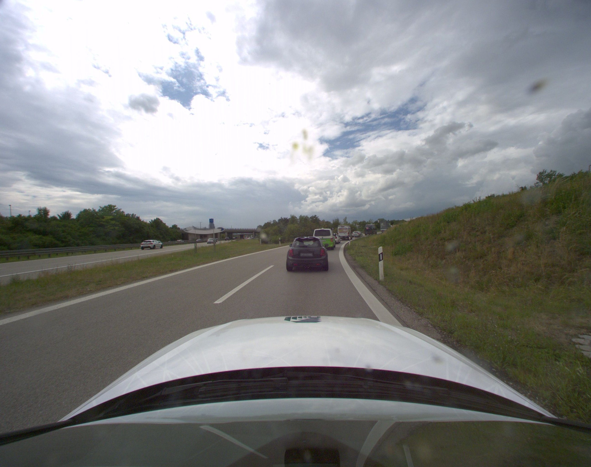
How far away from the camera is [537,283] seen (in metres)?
5.15

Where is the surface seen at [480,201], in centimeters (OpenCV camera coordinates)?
(1016, -170, 1240)

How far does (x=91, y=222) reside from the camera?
57653 mm

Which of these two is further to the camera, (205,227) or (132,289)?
(205,227)

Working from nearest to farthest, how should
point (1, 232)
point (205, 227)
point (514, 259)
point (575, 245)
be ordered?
point (575, 245), point (514, 259), point (205, 227), point (1, 232)

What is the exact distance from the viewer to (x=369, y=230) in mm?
59143

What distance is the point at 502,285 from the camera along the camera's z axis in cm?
608

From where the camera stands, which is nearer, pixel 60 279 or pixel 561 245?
pixel 561 245

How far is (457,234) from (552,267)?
19.3 feet

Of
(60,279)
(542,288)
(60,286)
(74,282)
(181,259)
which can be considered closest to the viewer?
(542,288)

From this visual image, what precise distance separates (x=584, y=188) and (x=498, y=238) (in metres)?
2.74

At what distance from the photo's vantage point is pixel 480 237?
9.14m

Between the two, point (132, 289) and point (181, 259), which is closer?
point (132, 289)

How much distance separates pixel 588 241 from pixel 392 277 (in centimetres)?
459

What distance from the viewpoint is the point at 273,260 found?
1287 cm

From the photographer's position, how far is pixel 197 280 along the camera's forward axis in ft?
25.0

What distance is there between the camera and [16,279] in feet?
28.6

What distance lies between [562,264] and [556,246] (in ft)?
2.76

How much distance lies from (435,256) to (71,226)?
72.1m

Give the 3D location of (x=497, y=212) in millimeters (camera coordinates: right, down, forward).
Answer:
(9157, -888, 10251)

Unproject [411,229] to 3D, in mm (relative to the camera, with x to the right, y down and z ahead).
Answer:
(9042, -210, 17936)

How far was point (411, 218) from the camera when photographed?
24.3 metres

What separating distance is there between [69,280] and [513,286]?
45.3 feet
